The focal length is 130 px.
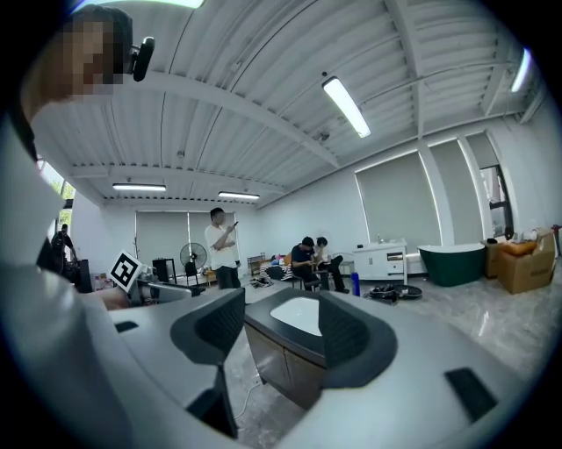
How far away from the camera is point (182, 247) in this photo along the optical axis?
384.6 cm

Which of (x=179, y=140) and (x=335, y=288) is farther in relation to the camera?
(x=335, y=288)

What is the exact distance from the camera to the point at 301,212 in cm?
422.8

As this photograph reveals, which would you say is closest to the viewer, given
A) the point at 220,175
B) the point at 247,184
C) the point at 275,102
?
the point at 275,102

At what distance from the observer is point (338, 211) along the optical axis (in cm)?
337.5

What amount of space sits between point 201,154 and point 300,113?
190.5 centimetres

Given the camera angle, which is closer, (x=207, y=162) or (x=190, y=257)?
(x=207, y=162)

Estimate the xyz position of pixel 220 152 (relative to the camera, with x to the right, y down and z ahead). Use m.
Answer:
(-1.180, -1.387, 2.185)

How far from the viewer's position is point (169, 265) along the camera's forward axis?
3.166 metres

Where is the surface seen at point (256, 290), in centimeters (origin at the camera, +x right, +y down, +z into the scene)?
(-69.4, 172.6, 324.2)

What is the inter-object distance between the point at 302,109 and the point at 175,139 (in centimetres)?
205.3

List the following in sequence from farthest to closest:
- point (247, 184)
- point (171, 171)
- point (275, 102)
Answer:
point (247, 184) > point (171, 171) > point (275, 102)

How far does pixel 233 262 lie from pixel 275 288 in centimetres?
181.0

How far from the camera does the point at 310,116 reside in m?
1.678

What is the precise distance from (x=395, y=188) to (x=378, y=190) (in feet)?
1.326

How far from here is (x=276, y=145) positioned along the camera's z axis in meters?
2.290

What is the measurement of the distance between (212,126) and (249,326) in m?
2.451

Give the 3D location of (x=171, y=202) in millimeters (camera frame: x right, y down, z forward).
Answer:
(-3699, -769, 3600)

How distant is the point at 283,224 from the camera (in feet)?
15.784

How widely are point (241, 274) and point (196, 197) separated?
10.480ft

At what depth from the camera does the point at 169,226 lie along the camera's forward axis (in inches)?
144.10

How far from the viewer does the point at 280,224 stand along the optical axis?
4.893 meters

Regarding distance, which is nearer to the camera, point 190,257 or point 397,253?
point 397,253
